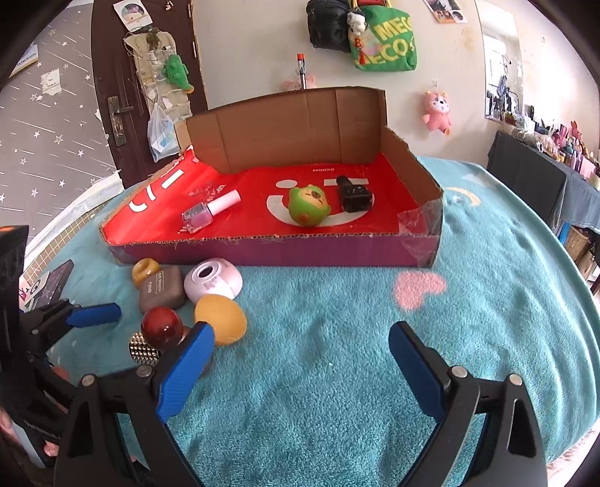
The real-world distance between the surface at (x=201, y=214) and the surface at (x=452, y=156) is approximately 141 cm.
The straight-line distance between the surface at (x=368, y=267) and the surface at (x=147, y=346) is 18 cm.
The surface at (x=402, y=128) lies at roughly 105 cm from the camera.
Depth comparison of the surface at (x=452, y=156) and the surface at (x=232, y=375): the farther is the surface at (x=452, y=156).
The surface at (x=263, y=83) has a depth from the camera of 106 cm.
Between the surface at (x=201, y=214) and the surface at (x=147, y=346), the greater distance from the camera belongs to the surface at (x=201, y=214).
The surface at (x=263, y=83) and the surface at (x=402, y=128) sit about 85 cm from each other.
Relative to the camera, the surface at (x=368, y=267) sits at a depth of 19 cm.
